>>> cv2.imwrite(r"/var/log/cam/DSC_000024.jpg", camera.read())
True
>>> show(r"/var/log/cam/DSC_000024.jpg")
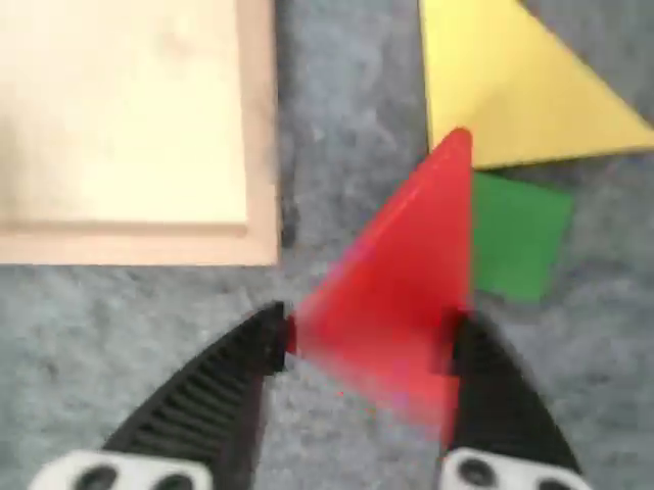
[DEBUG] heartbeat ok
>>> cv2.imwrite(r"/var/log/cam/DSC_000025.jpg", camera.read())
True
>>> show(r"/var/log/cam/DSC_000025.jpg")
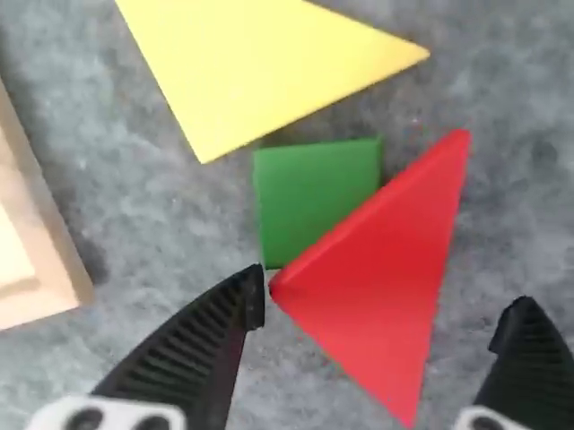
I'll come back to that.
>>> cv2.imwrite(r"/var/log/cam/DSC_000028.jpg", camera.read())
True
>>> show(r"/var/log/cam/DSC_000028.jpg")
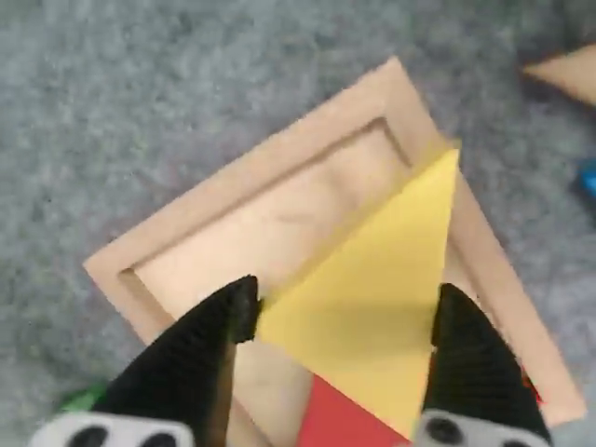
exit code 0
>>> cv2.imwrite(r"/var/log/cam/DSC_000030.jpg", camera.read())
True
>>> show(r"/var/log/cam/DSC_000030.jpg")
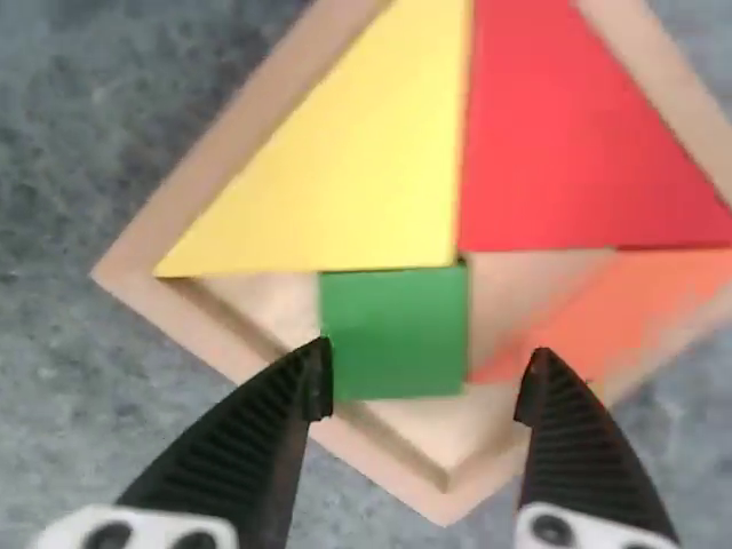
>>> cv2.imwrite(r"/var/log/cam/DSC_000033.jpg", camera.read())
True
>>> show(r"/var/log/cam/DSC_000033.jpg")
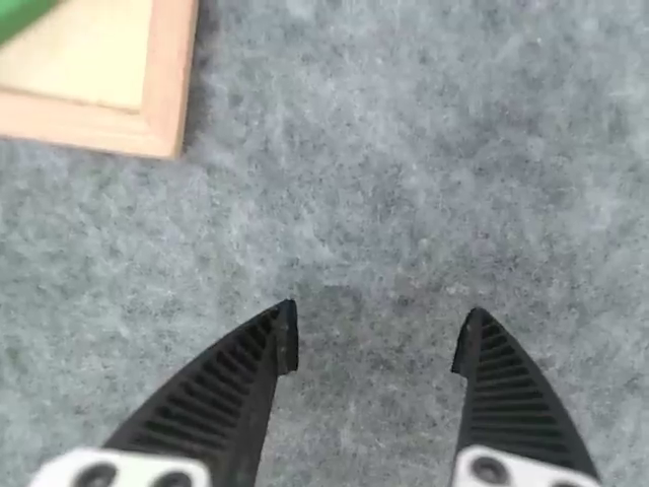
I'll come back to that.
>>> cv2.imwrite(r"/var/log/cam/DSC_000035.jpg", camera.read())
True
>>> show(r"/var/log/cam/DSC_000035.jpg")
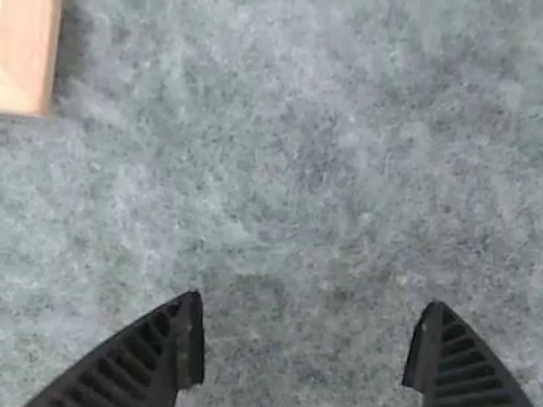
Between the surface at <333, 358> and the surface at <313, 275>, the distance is 0.8 inches.
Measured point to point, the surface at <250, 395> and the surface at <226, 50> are 3.0 inches apart.
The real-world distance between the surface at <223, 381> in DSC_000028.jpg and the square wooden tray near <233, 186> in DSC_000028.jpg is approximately 2.5 inches.
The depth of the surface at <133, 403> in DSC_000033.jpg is 5.0 inches.
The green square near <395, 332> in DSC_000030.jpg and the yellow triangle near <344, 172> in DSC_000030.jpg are 1.7 inches apart.
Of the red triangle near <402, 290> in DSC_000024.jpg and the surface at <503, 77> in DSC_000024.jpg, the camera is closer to the red triangle near <402, 290> in DSC_000024.jpg.
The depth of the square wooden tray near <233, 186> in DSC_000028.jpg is 5.3 inches.
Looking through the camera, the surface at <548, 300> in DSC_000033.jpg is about 5.7 inches away.
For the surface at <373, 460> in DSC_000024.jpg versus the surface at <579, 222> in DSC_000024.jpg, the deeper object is the surface at <373, 460> in DSC_000024.jpg.
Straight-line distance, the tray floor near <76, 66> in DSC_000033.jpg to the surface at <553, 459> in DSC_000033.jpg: 5.2 inches.
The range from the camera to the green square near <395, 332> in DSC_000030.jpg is 5.2 inches.
